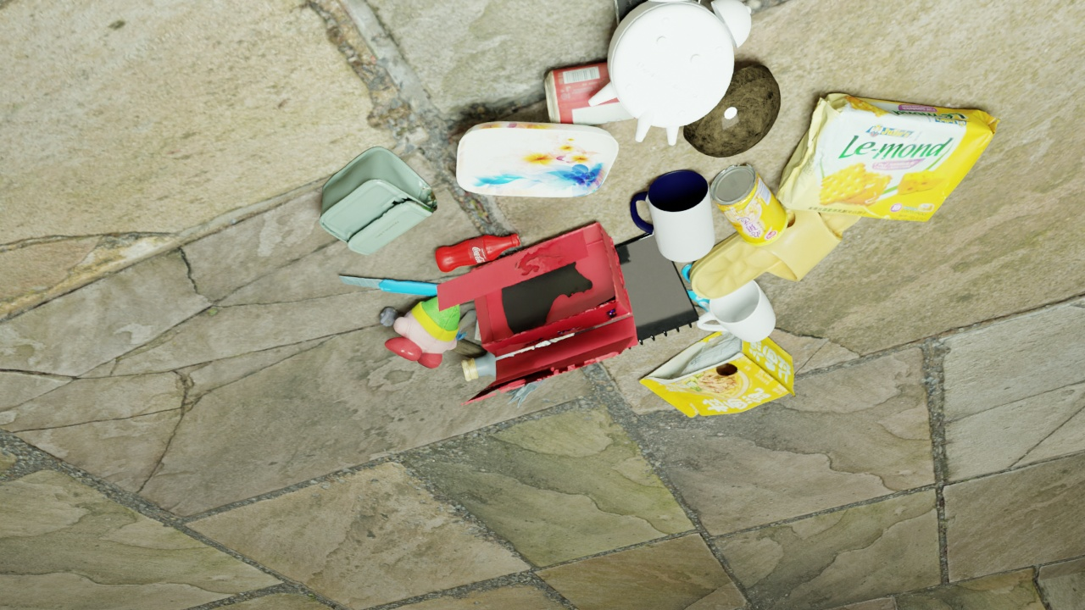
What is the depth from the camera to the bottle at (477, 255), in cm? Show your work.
Edges: (435, 261), (520, 239)
True span parallel to the image plane ~ 12.2 cm
Apparent span = sqrt((520 - 435)**2 + (261 - 239)**2) = 88 px
Focal length ~ 780 px
Distance = focal length * true span / apparent span = 780 * 12.2 / 88 = 108.1 cm
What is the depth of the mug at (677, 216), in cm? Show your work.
Edges: (676, 170), (676, 262)
True span parallel to the image plane ~ 12.4 cm
Apparent span = 262 - 170 = 92 px
Distance = focal length * true span / apparent span = 780 * 12.4 / 92 = 105.1 cm
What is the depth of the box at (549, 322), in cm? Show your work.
Edges: (442, 308), (616, 250)
True span parallel to the image plane ~ 24.3 cm
Apparent span = sqrt((616 - 442)**2 + (308 - 250)**2) = 183 px
Distance = focal length * true span / apparent span = 780 * 24.3 / 183 = 103.6 cm
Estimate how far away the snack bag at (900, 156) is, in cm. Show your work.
Edges: (778, 198), (997, 120)
True span parallel to the image plane ~ 29.7 cm
Apparent span = sqrt((997 - 778)**2 + (198 - 120)**2) = 232 px
Distance = focal length * true span / apparent span = 780 * 29.7 / 232 = 99.9 cm
